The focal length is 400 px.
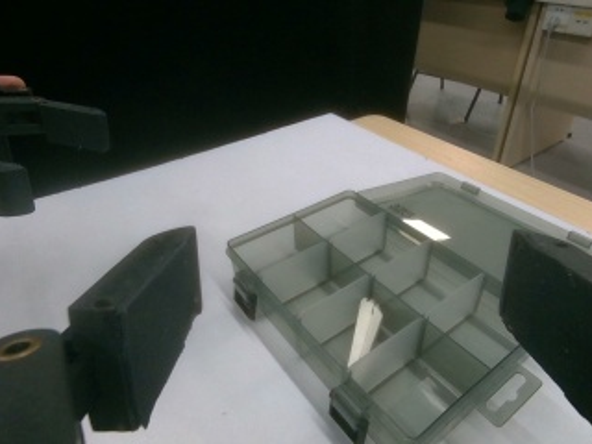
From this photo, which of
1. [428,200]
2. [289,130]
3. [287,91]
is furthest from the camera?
[287,91]

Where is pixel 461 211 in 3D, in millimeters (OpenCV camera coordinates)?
(168, -10, 399)

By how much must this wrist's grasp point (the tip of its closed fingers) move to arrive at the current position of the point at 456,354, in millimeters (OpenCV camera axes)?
(80, 71, 120)

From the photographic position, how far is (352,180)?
0.469 m

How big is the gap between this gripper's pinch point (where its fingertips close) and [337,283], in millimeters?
218

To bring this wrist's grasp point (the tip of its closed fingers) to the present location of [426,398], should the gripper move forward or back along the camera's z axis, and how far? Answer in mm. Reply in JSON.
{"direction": "forward", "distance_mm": 133}

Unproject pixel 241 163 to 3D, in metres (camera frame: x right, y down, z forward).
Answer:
(-0.068, -0.074, 0.513)

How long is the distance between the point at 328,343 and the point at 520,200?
27.4 cm

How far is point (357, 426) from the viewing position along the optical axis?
8.25 inches

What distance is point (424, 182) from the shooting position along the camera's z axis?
0.433 meters

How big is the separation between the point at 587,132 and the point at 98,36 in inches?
88.76

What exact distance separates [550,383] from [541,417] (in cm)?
2.7

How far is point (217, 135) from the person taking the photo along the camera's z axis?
39.04 inches

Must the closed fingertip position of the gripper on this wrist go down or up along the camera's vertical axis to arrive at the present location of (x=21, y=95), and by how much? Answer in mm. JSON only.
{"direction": "up", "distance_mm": 85}

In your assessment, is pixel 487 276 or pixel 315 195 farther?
pixel 315 195

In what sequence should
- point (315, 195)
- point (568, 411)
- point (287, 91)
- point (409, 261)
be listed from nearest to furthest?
point (568, 411) < point (409, 261) < point (315, 195) < point (287, 91)

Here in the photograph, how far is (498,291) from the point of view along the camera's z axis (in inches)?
10.75

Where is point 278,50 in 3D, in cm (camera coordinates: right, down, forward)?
(-4.2, -41.8, 98.2)

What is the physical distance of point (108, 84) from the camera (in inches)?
30.42

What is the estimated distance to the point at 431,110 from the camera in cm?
239.9

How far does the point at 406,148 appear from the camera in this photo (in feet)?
1.729

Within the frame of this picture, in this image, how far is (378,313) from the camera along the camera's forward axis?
0.274 m

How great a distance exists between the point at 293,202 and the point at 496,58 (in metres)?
1.556

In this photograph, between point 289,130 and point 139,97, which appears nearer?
point 289,130

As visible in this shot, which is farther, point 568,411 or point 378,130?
point 378,130

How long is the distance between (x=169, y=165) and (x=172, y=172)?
0.020 m

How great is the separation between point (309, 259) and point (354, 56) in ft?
3.315
